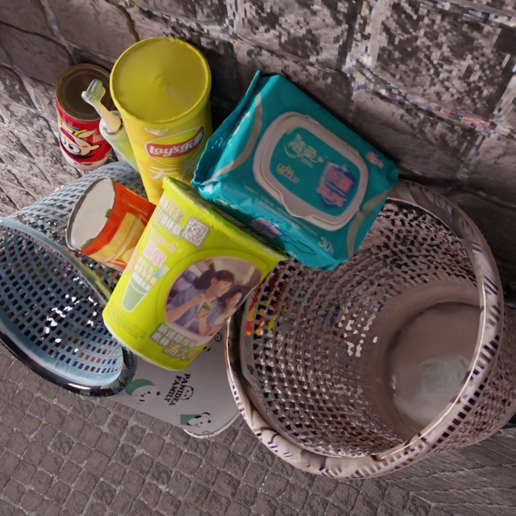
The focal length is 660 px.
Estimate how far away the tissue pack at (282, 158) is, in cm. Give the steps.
Edges: (221, 124), (372, 226)
True span across the view ≈ 12.9 cm
Span in pixels = √((372 - 221)² + (226 - 124)²) = 182 px
Depth = focal length × true span / span in pixels = 660 × 12.9 / 182 = 46.8 cm
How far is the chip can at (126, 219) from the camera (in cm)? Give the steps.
Edges: (70, 248), (273, 249)
True span across the view ≈ 18.7 cm
Span in pixels = √((273 - 70)² + (249 - 248)²) = 203 px
Depth = focal length × true span / span in pixels = 660 × 18.7 / 203 = 60.8 cm
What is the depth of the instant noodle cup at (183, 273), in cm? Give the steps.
Edges: (226, 217), (128, 349)
True span across the view ≈ 12.8 cm
Span in pixels = √((226 - 128)² + (349 - 217)²) = 164 px
Depth = focal length × true span / span in pixels = 660 × 12.8 / 164 = 51.5 cm
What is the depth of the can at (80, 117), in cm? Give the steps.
Edges: (83, 63), (83, 170)
True span across the view ≈ 10.0 cm
Span in pixels = 170 - 63 = 107 px
Depth = focal length × true span / span in pixels = 660 × 10.0 / 107 = 61.7 cm
